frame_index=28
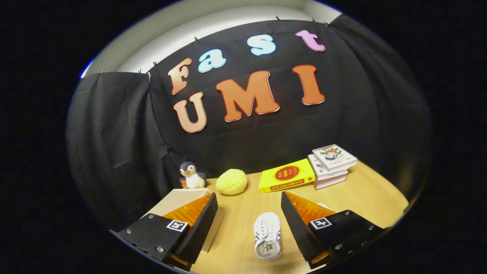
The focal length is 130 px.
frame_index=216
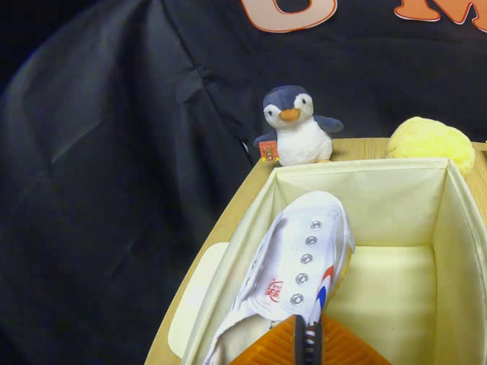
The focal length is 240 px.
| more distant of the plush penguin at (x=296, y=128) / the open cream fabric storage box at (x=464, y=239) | The plush penguin |
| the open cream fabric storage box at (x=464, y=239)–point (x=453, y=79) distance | 588 millimeters |
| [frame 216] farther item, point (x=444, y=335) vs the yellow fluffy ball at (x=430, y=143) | The yellow fluffy ball at (x=430, y=143) |
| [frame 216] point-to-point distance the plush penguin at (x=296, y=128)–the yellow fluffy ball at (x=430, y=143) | 254 millimeters |
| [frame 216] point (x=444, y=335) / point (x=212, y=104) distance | 917 millimeters |
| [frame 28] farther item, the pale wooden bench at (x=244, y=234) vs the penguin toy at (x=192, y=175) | The penguin toy |
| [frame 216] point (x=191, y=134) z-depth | 822 millimeters |
